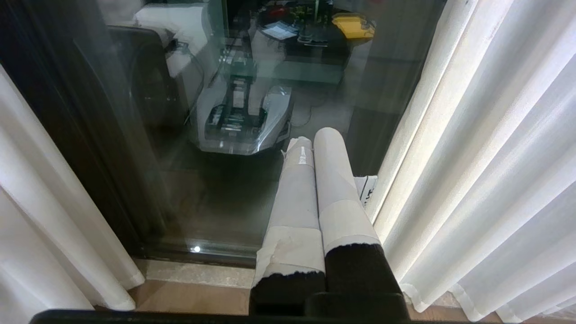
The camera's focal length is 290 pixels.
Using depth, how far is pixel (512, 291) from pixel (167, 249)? about 47.6 in
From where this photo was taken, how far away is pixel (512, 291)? about 34.8 in
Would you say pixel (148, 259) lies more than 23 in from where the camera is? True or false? true
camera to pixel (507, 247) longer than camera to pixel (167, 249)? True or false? false
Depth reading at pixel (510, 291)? about 35.0 in
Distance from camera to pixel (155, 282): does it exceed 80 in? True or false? false
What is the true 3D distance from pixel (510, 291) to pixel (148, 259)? about 50.3 in
